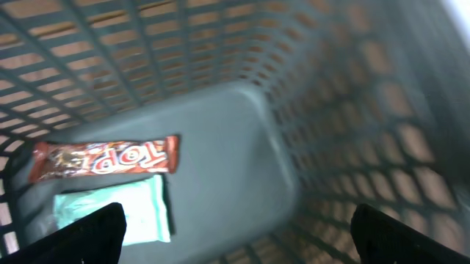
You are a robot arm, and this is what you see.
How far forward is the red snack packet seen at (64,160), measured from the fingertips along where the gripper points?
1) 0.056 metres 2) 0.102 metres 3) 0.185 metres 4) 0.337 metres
3

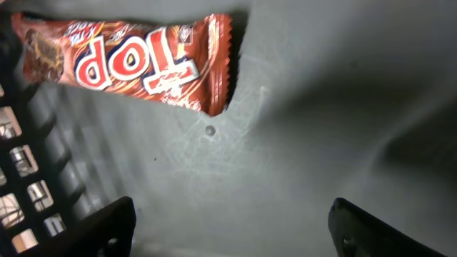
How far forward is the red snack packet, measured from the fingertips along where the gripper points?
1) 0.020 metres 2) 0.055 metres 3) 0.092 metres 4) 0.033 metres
2

